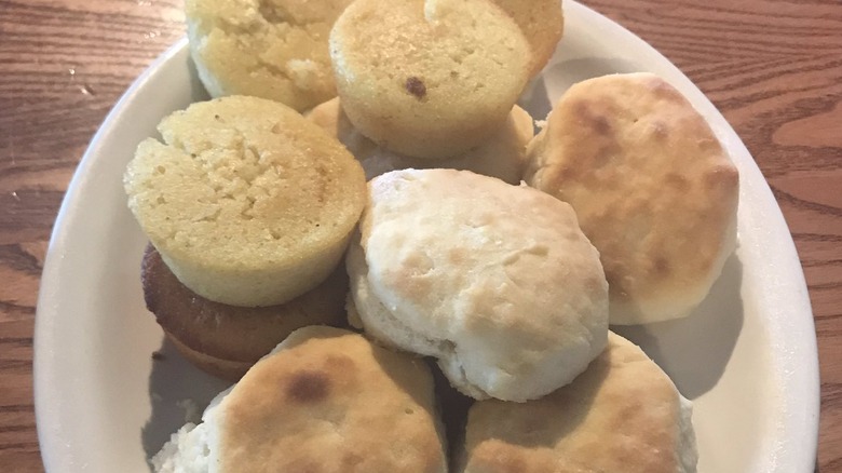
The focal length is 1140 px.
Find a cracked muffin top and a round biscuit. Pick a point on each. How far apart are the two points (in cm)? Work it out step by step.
Cracked muffin top: at (245, 200), depth ≈ 29.5 cm
Round biscuit: at (478, 280), depth ≈ 27.8 cm
Gap across the image ≈ 6.3 cm
Depth gap = 29.5 - 27.8 = 1.7 cm
Straight-line distance = √(gap across the image² + depth gap²) = √(6.3² + 1.7²) = 6.5 cm
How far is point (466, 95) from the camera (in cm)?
31.9
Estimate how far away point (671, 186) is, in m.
0.322
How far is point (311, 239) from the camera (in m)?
0.294
